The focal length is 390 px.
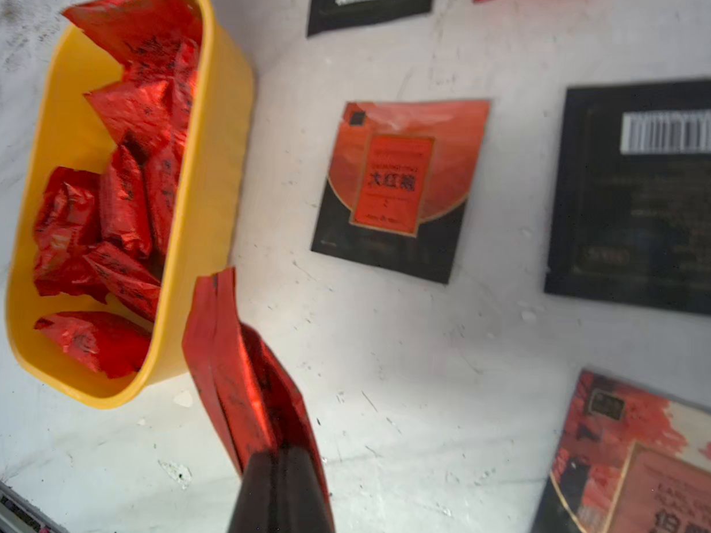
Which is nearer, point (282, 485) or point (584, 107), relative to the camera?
point (282, 485)

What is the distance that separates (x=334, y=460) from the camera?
0.717 ft

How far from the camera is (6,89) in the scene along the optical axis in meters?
0.381

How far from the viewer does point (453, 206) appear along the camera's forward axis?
209 millimetres

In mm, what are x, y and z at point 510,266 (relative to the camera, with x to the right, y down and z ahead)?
(70, -1, 203)

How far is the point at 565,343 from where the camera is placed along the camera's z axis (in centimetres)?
19.4

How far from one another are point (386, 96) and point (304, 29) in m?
0.079

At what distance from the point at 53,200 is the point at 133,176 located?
0.239 ft

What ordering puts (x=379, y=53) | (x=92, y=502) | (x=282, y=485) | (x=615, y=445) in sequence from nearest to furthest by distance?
(x=282, y=485)
(x=615, y=445)
(x=379, y=53)
(x=92, y=502)

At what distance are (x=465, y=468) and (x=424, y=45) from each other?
207 millimetres

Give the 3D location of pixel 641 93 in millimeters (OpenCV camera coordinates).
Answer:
(118, -70, 192)

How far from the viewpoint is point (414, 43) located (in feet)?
0.747

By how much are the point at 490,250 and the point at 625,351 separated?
63mm

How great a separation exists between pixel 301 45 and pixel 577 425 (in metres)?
0.245

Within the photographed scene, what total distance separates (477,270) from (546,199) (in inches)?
1.68

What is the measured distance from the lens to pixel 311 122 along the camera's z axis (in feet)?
0.801

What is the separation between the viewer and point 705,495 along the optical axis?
17.4 centimetres

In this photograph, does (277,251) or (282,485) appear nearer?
(282,485)

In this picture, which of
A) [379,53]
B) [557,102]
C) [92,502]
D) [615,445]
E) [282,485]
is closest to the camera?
[282,485]

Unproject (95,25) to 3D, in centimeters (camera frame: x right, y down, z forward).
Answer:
(-18.0, -15.6, 23.1)

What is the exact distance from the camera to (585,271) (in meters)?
0.192

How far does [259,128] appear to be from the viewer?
0.256 metres

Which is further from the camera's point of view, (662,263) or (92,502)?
(92,502)
